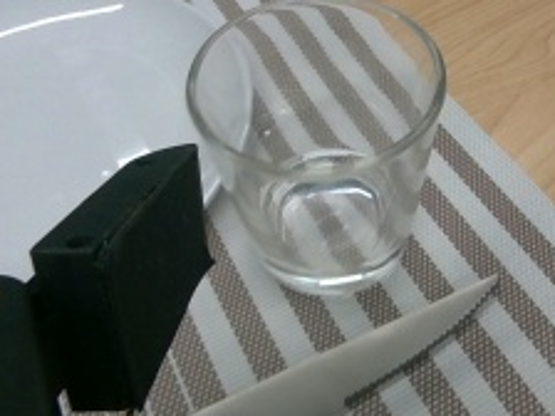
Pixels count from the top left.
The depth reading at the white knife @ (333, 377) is 18 centimeters.
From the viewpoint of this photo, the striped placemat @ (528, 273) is 20 centimeters away.
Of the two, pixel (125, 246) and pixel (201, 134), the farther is pixel (201, 134).
